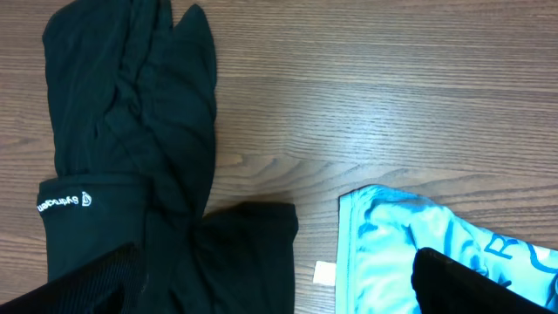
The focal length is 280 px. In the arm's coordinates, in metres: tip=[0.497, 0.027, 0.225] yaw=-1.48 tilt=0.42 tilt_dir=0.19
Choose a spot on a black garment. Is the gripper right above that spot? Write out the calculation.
Black garment: at (132, 65)
Where the gripper would land: (288, 179)
Offset right in the picture ≈ -0.168 m
Offset up in the picture ≈ 0.124 m
Picture right, in the arm's axes = (cos(yaw), sin(yaw)) = (cos(-1.48), sin(-1.48)) = (0.091, -0.996)
Picture up, in the arm's axes = (-sin(yaw), cos(yaw)) = (0.996, 0.091)
Move = offset right · picture right + offset up · picture up = -0.168 · (0.091, -0.996) + 0.124 · (0.996, 0.091) = (0.108, 0.179) m
Goal = tip + move = (0.497, 0.027) + (0.108, 0.179) = (0.605, 0.206) m
Length of the move = √(0.108² + 0.179²) = 0.209 m
Lined up (within 0.02 m)? 0.209 ≥ 0.02, so no
